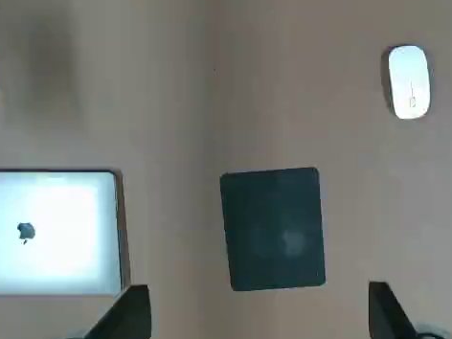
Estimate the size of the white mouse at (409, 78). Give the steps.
Actual span ≈ 11.4 cm
Endpoints: (406, 45), (413, 118)
Span in the image = √((413 - 406)² + (118 - 45)²) = 73 px
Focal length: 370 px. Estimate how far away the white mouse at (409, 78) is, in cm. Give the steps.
Distance = focal length · actual span / span in the image = 370 · 11.4 / 73 = 57.8 cm
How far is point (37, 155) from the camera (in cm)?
60.9
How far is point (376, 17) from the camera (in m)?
0.57
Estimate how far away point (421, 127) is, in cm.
59.5
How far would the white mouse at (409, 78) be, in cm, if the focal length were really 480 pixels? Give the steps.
Distance = focal length · actual span / span in the image = 480 · 11.4 / 73 = 75.0 cm
